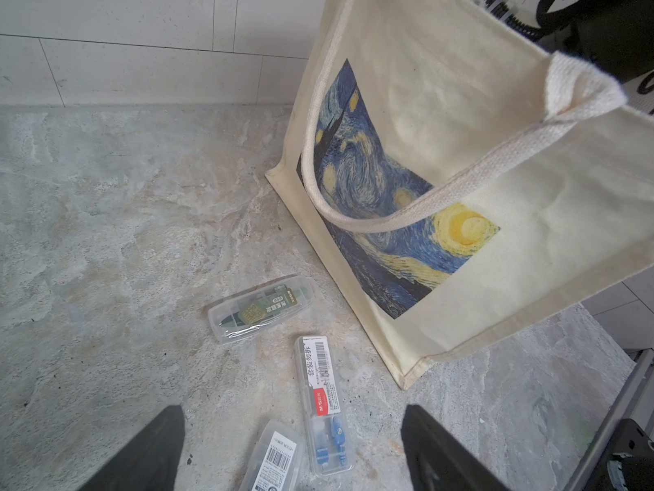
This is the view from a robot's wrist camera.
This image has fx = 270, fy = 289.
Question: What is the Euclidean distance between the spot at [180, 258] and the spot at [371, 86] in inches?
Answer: About 10.3 inches, straight-line.

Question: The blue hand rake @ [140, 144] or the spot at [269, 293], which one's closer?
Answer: I'd need a view that shows the blue hand rake, and this one doesn't.

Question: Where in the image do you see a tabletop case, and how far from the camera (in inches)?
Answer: [323, 404], 10.9 inches

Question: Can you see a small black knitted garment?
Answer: no

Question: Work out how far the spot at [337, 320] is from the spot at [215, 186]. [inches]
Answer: Around 9.8 inches, point to point.

